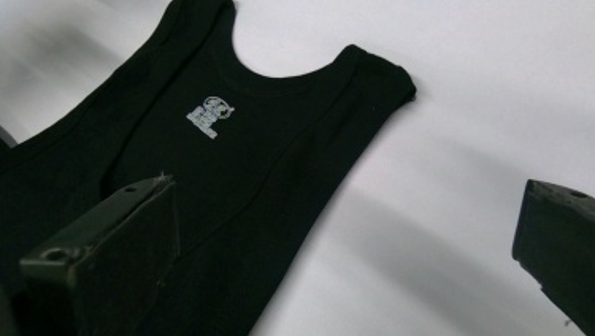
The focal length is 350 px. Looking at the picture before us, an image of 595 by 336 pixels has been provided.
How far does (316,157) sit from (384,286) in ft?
0.23

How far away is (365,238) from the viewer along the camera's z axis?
15.8cm

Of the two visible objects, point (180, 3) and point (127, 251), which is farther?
point (180, 3)

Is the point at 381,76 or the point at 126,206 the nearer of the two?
the point at 126,206

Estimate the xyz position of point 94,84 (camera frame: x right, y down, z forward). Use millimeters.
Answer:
(-153, -63, 263)

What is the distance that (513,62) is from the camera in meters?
0.17

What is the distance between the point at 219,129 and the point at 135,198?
5.25 inches

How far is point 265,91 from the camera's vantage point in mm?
208

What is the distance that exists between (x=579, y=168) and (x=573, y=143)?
0.040 ft

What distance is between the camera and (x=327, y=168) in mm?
175

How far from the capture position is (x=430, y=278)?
0.470 feet

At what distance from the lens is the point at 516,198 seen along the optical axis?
0.15 meters

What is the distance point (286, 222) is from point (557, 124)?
0.442 ft

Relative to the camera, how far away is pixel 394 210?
0.522 feet

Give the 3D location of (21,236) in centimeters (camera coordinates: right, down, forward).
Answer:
(-17.0, 4.2, 21.7)

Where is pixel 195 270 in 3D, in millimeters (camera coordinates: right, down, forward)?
(-50, 51, 174)

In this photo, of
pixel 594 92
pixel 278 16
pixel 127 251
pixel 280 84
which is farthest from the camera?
pixel 278 16

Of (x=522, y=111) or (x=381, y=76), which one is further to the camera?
(x=381, y=76)

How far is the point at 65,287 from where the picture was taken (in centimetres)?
5.5

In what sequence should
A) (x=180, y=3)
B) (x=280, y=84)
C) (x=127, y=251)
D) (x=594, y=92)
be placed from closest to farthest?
1. (x=127, y=251)
2. (x=594, y=92)
3. (x=280, y=84)
4. (x=180, y=3)

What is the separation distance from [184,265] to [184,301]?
0.02m

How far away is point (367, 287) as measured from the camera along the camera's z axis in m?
0.15

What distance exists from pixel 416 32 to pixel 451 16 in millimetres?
22
